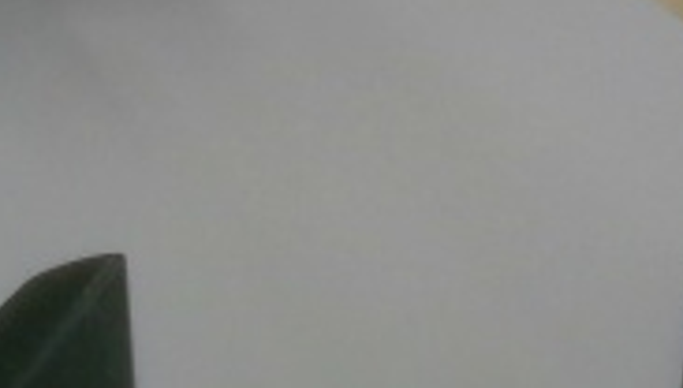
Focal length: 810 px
[INFO] point (225, 188) range from camera (cm): 29.0
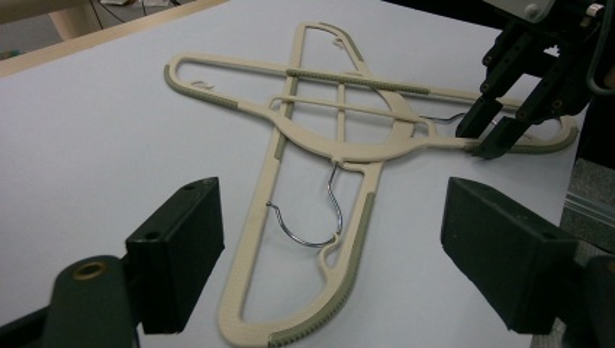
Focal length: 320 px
[INFO] point (54, 142) range from camera (cm): 25.9
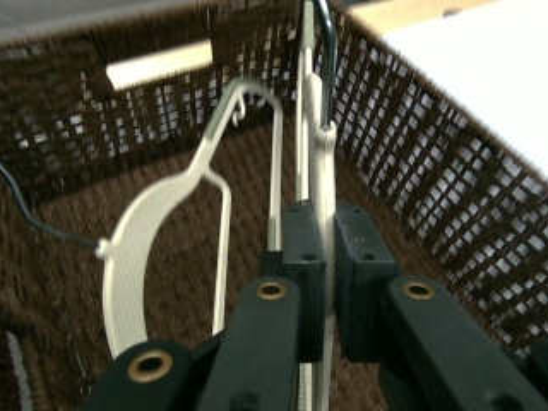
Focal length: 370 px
[INFO] point (451, 178) range from camera (cm): 24.3
